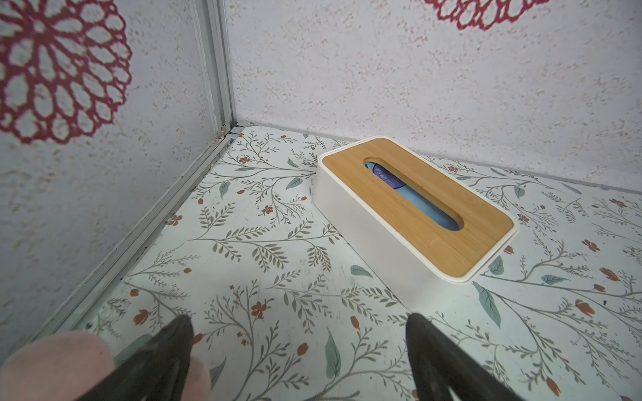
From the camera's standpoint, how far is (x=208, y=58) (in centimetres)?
37.5

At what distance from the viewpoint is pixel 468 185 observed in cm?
32.4

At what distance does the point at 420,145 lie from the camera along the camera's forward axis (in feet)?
1.300

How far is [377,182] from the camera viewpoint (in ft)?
0.742

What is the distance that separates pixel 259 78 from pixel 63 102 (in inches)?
10.21

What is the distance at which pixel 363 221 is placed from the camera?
0.684 feet

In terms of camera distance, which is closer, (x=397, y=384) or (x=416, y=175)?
(x=397, y=384)

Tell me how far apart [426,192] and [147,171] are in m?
0.342

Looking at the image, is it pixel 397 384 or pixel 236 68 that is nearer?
pixel 397 384

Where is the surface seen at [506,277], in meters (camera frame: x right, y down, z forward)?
(0.203, 0.075, 0.226)

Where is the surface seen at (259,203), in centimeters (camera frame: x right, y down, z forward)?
(-5.7, 0.7, 28.2)

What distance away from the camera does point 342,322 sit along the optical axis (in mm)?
189

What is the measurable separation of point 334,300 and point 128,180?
28.0 centimetres

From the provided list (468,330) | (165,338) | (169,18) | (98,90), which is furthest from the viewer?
(169,18)

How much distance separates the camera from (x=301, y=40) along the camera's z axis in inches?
13.46

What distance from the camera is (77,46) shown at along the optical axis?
0.676 feet

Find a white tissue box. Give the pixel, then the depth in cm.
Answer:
(413, 212), 19.9 cm

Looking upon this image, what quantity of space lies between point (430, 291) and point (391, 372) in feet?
0.208
